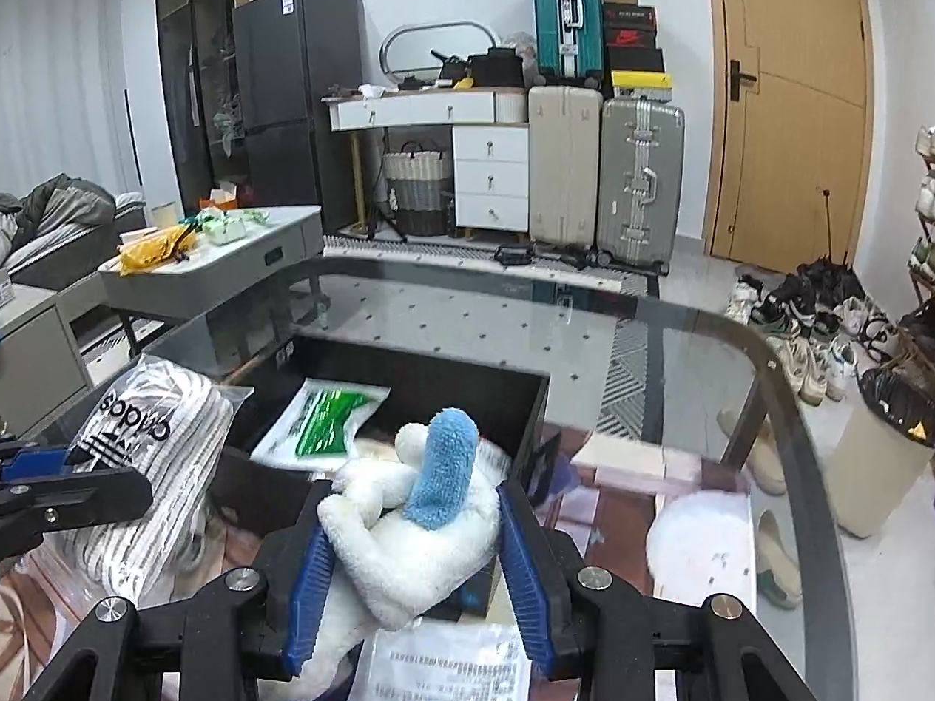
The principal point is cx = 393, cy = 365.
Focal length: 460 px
Q1. Using the camera axes x right, y down, z forward, what are the x, y, z coordinates of the green-and-white packet in centimeters?
A1. (-5.5, 2.7, 28.0)

Q2. quick one: x, y, z of the flat white printed pouch from the camera in centimeters? axes x right, y down, z forward.
A2. (1.0, 13.9, 17.0)

Q3. Write the position of the blue ear relative to the camera as x, y, z, in centimeters, using the axes x right, y down, z forward.
A3. (-0.2, 3.2, 10.7)

